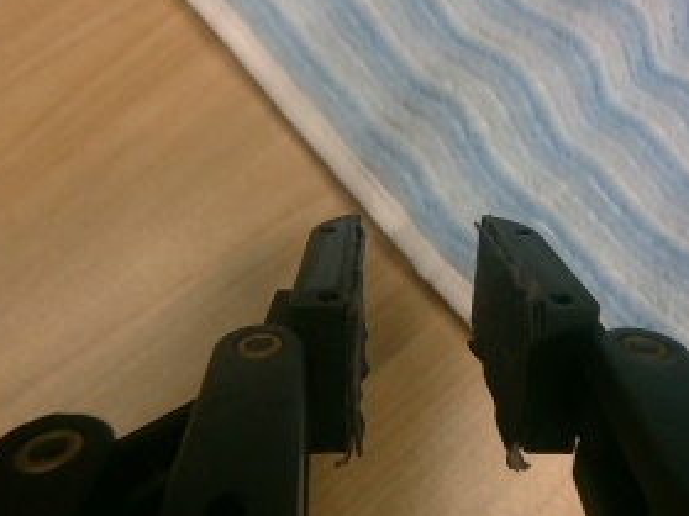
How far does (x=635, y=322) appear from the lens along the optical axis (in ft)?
0.446

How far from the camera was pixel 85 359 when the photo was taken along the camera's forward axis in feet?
0.438

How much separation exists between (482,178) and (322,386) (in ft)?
0.283

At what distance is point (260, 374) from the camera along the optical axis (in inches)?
2.67

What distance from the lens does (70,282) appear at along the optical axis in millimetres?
137

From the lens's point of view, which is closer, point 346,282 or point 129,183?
point 346,282

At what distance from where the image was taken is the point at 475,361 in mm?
135

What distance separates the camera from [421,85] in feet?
0.487

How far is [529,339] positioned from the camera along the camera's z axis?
7.5cm

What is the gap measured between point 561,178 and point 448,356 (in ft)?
0.190

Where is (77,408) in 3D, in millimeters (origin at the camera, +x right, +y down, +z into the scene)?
(-64, 36, 131)

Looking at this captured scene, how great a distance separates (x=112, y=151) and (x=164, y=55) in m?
0.031

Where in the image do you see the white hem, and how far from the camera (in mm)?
(391, 211), 141 mm

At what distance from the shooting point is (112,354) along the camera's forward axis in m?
0.134

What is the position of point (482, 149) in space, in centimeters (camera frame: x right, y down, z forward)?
(3.8, -3.0, 14.5)

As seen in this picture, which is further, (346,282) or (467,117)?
(467,117)

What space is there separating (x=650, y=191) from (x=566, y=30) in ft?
0.174
